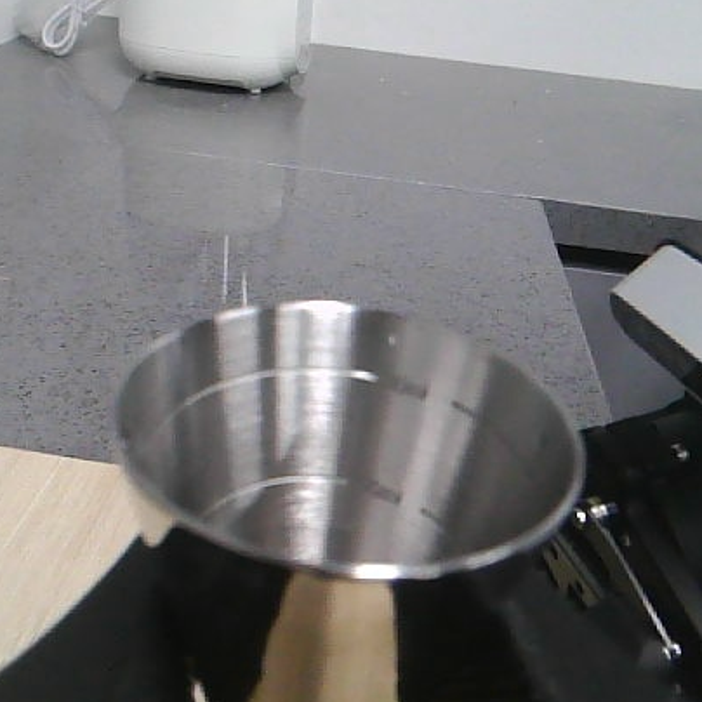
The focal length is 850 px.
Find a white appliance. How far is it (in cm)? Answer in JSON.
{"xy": [212, 4], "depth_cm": 89.1}
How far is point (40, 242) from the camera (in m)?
0.557
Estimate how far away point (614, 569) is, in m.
0.231
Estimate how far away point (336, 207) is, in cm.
67.7
